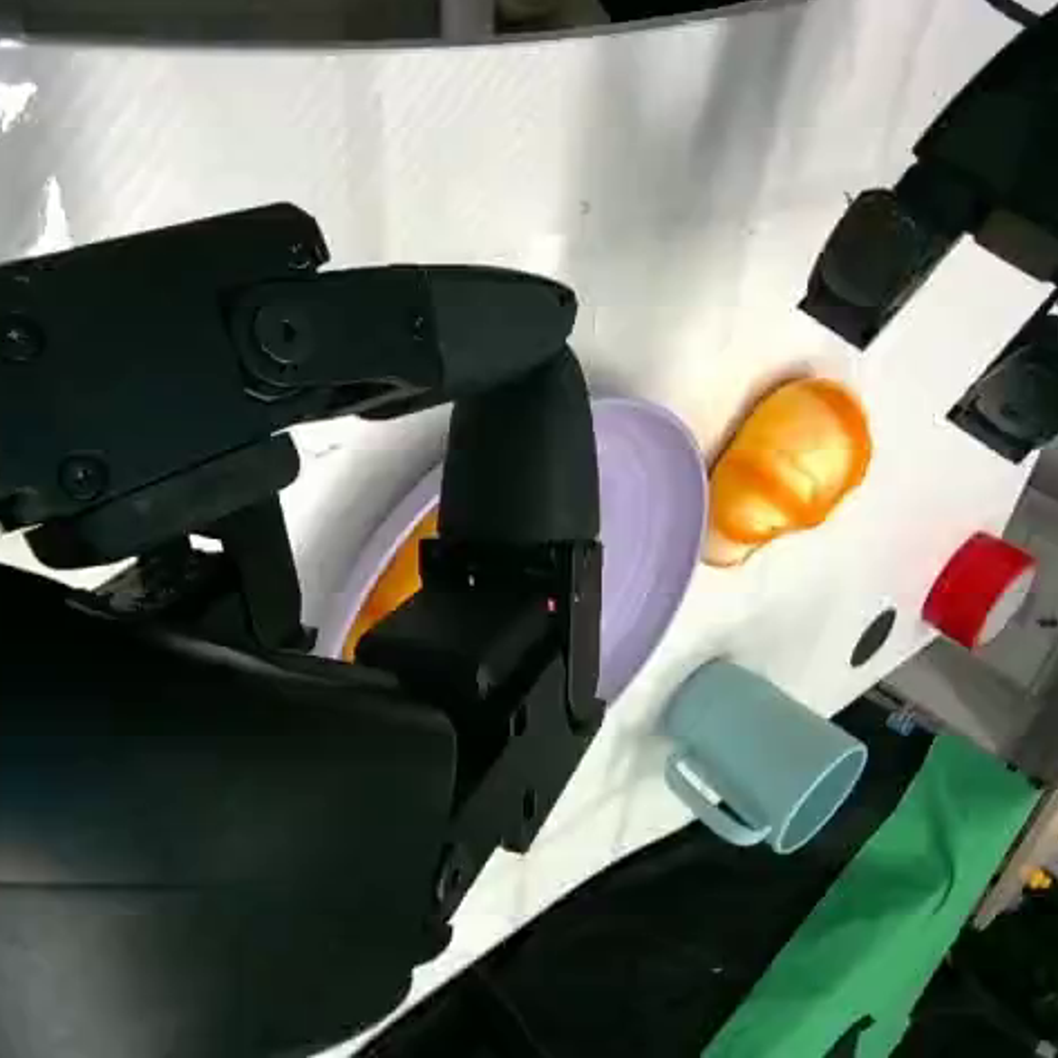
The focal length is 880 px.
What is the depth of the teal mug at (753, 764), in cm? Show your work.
Real span: about 10.8 cm
Edge pixels: (669, 710), (830, 815)
Span in pixels = sqrt((830 - 669)^2 + (815 - 710)^2) = 192 px
Depth = focal length * real span / span in pixels = 880 * 10.8 / 192 = 49.5 cm
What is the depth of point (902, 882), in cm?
95.2
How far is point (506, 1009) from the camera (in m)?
0.818
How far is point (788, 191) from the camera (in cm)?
35.3
